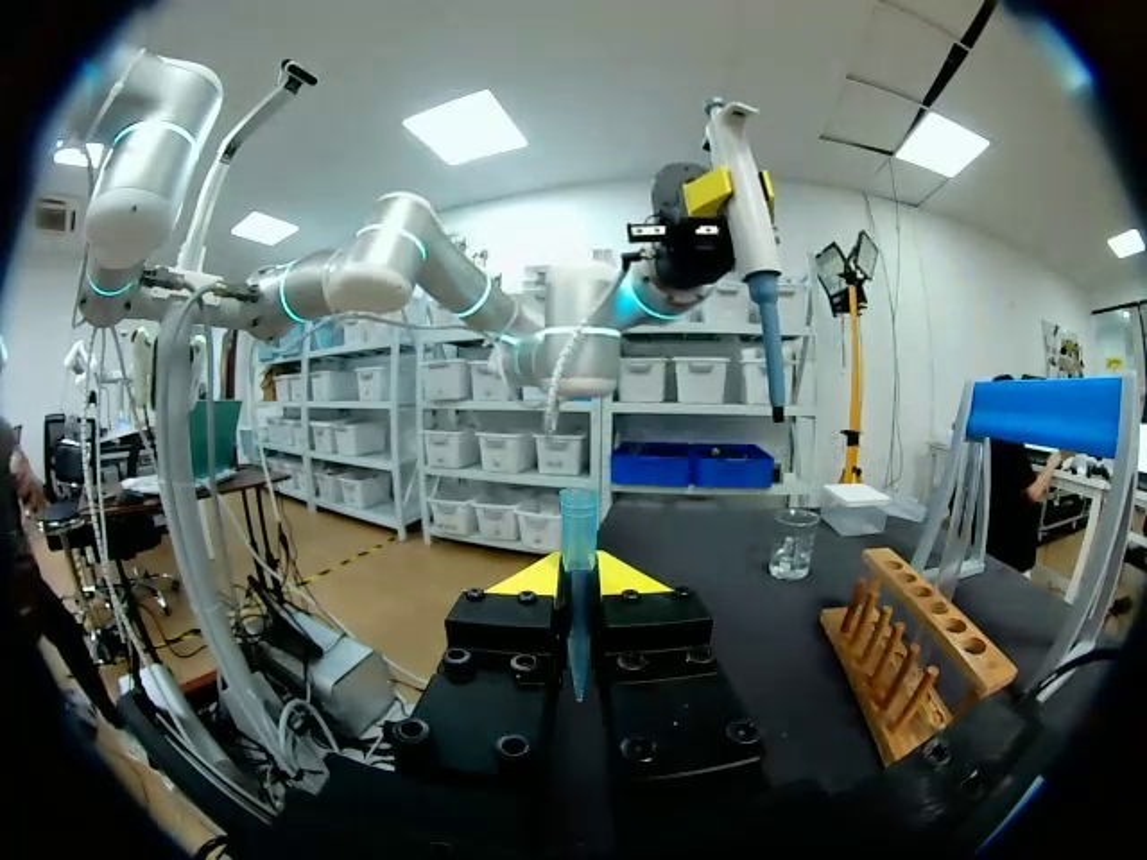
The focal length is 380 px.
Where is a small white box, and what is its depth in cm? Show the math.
Location: (699, 375)
Edges: (701, 357), (701, 402)
Apparent span = 402 - 357 = 45 px
Physical span ~ 22.9 cm
Distance from the camera = focal length * physical span / apparent span = 380 * 22.9 / 45 = 193.4 cm
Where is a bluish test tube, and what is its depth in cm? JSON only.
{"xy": [579, 527], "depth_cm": 10.7}
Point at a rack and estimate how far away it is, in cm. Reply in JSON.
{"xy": [391, 515], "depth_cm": 248.7}
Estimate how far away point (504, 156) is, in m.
2.139
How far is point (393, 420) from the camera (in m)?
2.289
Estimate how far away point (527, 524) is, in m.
2.097
